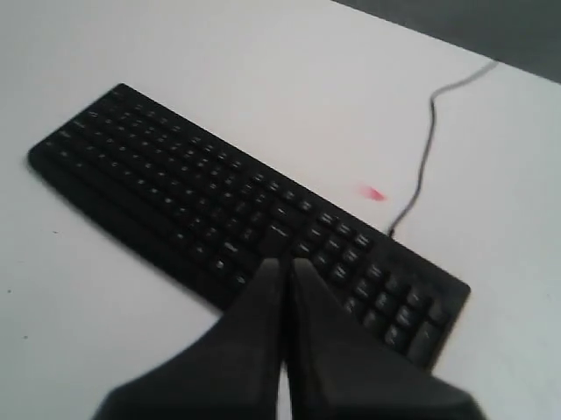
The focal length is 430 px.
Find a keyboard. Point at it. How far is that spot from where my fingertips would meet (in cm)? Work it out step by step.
Where the fingertips would meet: at (285, 314), depth ≈ 12.0 cm
Keyboard: at (195, 205), depth ≈ 41.2 cm
Forward = object depth - fingertip depth = 41.2 - 12.0 = 29.2 cm
Right of the fingertips ≈ -8.2 cm
Down from the fingertips ≈ -2.2 cm
Distance = sqrt(forward^2 + right^2 + down^2) = sqrt(29.2^2 + (-8.2)^2 + (-2.2)^2) = 30.4 cm
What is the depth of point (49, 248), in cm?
40.5
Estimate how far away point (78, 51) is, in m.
0.59
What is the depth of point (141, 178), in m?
0.43
